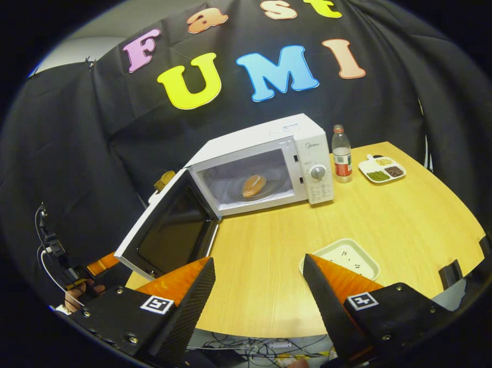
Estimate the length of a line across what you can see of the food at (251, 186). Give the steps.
Physical span ≈ 10.3 cm
Edge pixels: (243, 196), (262, 176)
Span in pixels = √((262 − 243)² + (196 − 176)²) = 28 px
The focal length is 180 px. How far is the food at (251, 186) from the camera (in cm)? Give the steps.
Depth = focal length × physical span / span in pixels = 180 × 10.3 / 28 = 66.2 cm
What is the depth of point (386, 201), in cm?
42.4
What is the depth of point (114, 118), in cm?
69.9
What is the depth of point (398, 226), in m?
0.336
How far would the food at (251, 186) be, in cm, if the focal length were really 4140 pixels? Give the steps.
Depth = focal length × physical span / span in pixels = 4140 × 10.3 / 28 = 1522.9 cm
